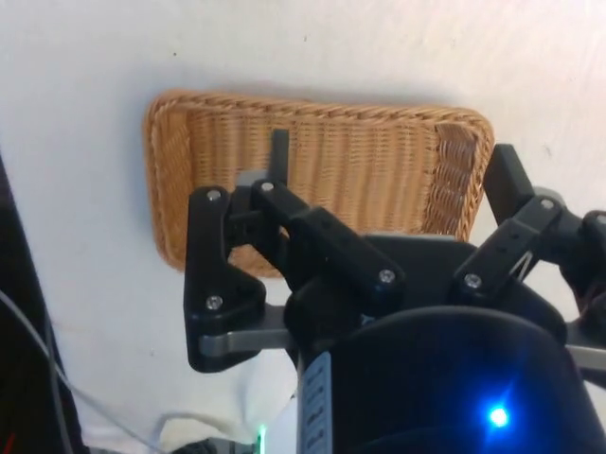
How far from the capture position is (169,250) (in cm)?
55.5

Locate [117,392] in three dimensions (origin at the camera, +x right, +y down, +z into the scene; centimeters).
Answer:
(-25.9, 21.7, 80.5)

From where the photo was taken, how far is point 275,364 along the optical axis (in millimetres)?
764

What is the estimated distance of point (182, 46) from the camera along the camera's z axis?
0.497 metres

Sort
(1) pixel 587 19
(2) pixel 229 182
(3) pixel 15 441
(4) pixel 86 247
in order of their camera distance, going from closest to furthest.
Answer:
(1) pixel 587 19
(2) pixel 229 182
(4) pixel 86 247
(3) pixel 15 441

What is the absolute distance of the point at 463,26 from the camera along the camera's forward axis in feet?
1.582

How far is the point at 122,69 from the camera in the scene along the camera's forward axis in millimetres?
511

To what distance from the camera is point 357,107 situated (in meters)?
0.469

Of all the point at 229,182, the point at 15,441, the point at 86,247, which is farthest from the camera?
the point at 15,441

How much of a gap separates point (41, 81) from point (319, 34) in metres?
0.252

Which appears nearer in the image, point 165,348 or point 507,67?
point 507,67

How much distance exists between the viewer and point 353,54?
498mm

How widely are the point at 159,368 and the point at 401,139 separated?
1.480 feet

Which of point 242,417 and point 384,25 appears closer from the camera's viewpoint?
point 384,25

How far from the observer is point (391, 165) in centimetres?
56.0

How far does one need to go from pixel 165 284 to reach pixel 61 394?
281 millimetres

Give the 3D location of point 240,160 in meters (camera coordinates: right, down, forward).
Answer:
(-0.061, -0.074, 0.553)

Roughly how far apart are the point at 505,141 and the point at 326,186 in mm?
175

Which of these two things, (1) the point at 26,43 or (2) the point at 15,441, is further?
(2) the point at 15,441

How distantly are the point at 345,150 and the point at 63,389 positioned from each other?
54.0 centimetres

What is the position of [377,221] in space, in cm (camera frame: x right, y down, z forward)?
(7.6, -1.6, 60.3)

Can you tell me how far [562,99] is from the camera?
0.522 m

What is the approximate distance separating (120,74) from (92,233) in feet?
0.632
